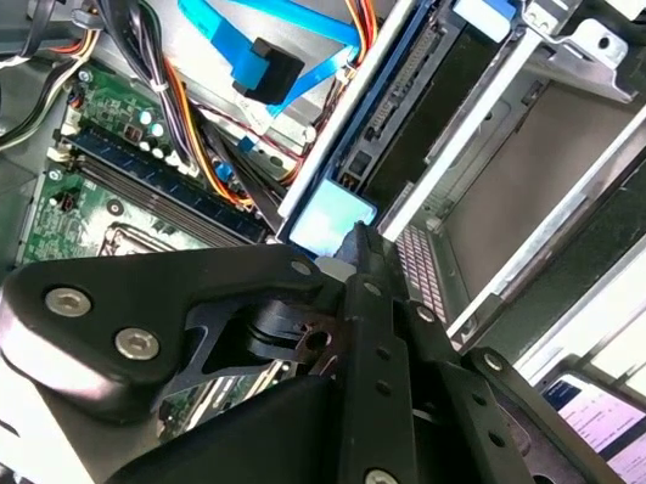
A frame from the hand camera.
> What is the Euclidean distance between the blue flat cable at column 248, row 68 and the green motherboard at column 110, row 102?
8.9 in.
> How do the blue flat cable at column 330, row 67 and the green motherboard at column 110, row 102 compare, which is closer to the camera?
The blue flat cable.
